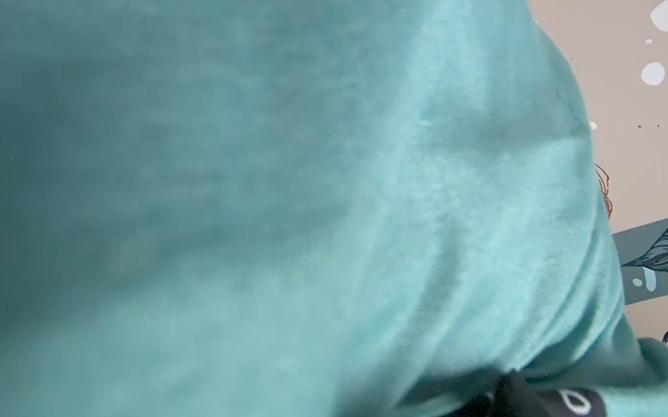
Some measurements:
Prompt: Give me the range from the camera to the spot at 532,398. Report lengths in centimetres. Number only.
Response: 8.3

Prompt: For the log: distance between the spot at 532,398 and the spot at 667,176? Report lengths in centimetres. Number only.
Response: 51.0

Prompt: From the camera, how far is the spot at 522,416? Report lengths in centimetres. Number only.
Response: 7.9

Prompt: What's the depth of the spot at 276,401 in this frame? Report lengths in centimetres. Number only.
Response: 6.8

Prompt: Find the depth of the spot at 610,198. Report lengths in centimetres. Number only.
Response: 49.4

Prompt: In this picture, how far from the camera is the spot at 638,218? Report lengths in centimetres. Number only.
Response: 48.1

